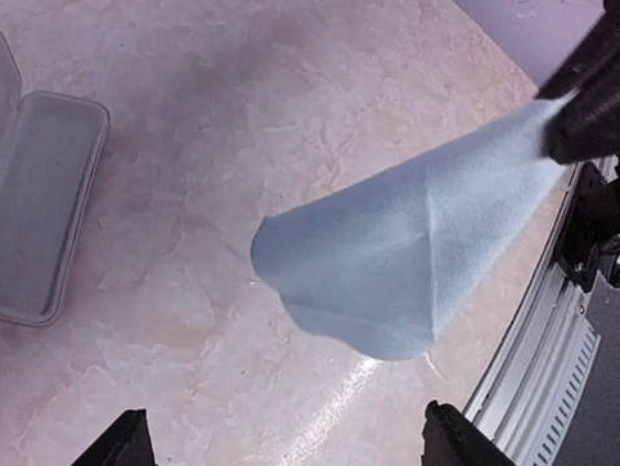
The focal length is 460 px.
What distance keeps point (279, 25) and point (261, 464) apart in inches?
14.94

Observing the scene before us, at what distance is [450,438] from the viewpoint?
8.2 cm

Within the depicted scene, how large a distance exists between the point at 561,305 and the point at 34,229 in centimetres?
49.0

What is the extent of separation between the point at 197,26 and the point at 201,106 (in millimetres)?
89

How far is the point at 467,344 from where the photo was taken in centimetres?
37.0

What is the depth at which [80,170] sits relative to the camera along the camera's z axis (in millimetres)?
287

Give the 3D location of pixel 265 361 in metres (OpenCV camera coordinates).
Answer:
(-0.029, 0.087, 0.298)

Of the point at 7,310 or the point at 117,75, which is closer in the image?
the point at 7,310

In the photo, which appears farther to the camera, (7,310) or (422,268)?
(7,310)

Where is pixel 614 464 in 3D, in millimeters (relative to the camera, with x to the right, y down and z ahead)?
(350, 267, 394)

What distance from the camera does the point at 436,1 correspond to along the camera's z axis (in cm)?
54.2

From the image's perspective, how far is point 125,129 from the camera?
1.024ft

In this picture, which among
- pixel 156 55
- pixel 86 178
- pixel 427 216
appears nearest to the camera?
pixel 427 216

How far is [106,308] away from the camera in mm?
268

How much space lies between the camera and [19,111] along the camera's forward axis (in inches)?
10.97

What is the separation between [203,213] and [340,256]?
0.19 meters

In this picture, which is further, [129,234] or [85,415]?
[129,234]

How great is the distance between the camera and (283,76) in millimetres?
388

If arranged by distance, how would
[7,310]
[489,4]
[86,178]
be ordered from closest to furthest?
[7,310] → [86,178] → [489,4]

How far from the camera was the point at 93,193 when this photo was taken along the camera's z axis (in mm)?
287

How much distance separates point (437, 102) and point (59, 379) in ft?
1.41

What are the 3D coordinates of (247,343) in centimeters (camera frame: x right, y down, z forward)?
(-4.1, 7.4, 29.8)

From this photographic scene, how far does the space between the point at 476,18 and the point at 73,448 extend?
74.7cm
